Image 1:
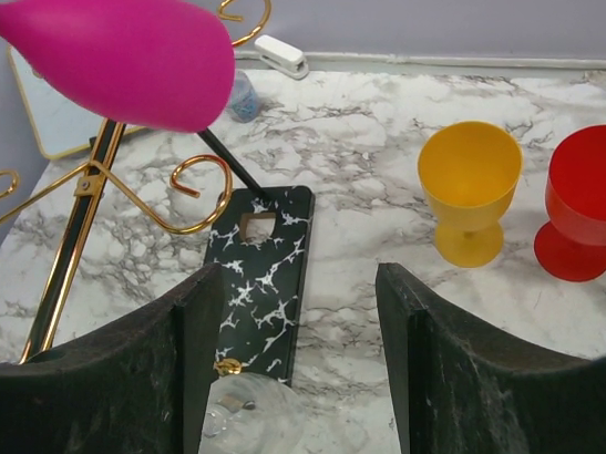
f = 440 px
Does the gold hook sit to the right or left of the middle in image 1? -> left
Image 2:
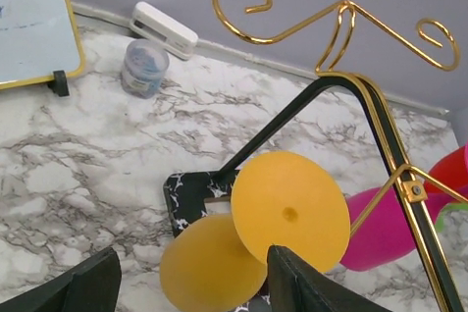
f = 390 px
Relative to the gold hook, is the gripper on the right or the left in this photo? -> left
